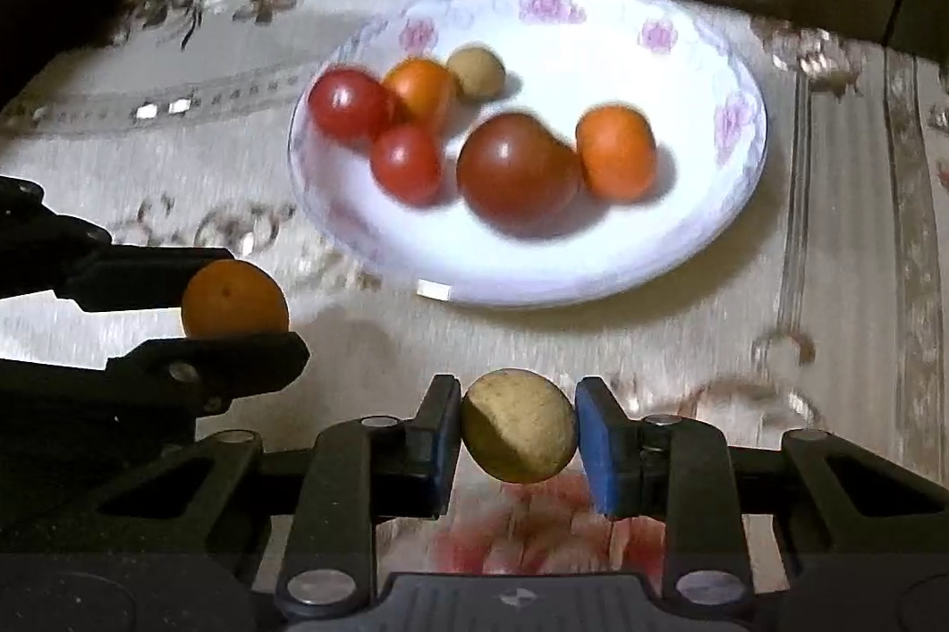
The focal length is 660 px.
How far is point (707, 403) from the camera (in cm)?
19.7
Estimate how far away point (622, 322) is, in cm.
21.7
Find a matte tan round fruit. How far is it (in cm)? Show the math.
Position in the image: (520, 425)
Endpoints: (516, 369), (521, 483)
Size in the image = √((521 − 516)² + (483 − 369)²) = 114 px
Physical size ≈ 2.4 cm
Depth = focal length × physical size ÷ size in the image = 660 × 2.4 ÷ 114 = 13.9 cm
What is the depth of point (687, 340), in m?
0.21
